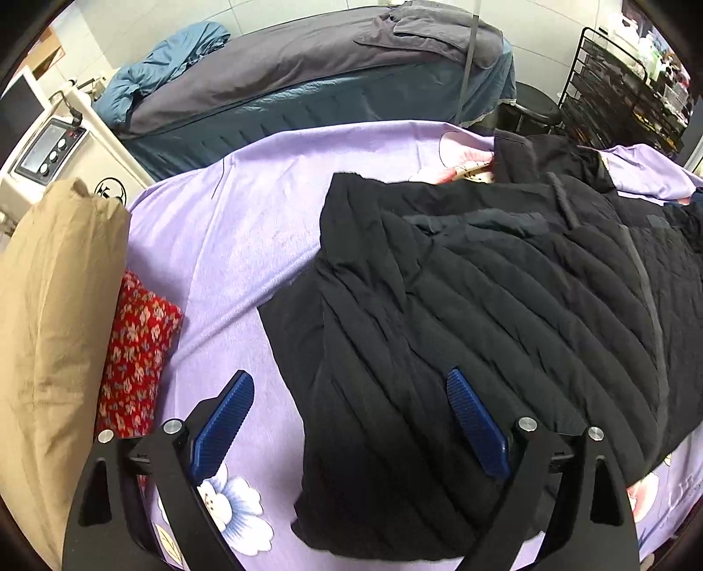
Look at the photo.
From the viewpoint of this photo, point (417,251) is 165 mm away.
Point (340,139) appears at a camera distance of 263 mm.
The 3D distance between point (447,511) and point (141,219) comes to 463 mm.
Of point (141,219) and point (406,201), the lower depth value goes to point (406,201).
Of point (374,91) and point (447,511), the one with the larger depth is point (374,91).
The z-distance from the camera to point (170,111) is 507 mm.
